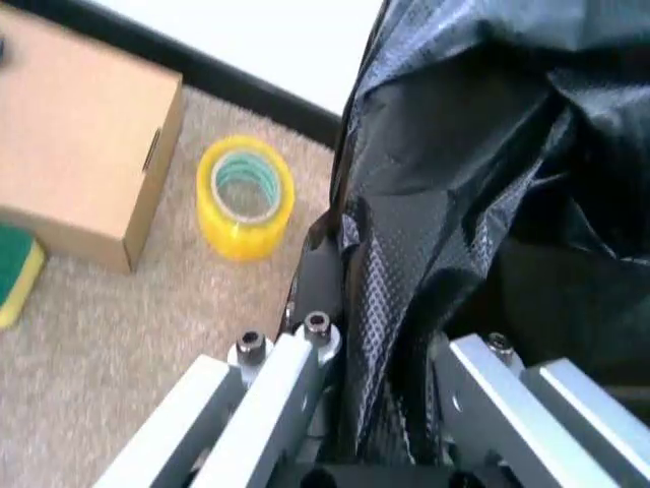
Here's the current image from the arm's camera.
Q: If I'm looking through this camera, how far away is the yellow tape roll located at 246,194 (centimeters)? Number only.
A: 43
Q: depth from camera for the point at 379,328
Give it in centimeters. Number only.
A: 9
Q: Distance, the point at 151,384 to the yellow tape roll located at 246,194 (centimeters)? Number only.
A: 20
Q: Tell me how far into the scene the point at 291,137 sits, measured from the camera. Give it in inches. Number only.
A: 20
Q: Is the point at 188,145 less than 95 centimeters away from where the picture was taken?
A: yes
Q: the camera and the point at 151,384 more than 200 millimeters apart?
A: yes
